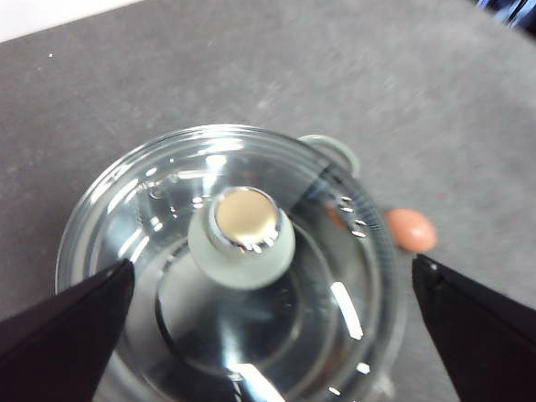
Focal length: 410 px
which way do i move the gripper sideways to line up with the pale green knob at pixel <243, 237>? left
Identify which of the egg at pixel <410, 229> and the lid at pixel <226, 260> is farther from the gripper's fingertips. the egg
